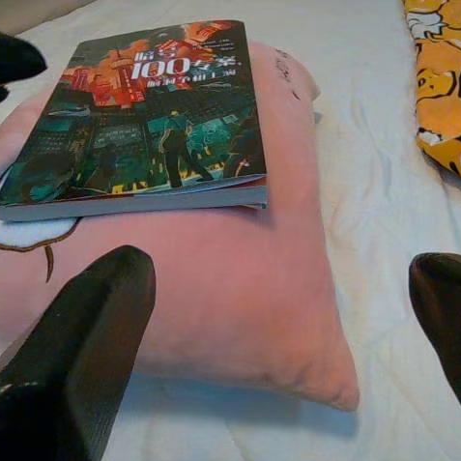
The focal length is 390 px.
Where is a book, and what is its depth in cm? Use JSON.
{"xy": [148, 125], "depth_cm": 24.6}
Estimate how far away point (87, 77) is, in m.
0.29
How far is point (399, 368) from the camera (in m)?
0.26
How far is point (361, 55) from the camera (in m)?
0.66
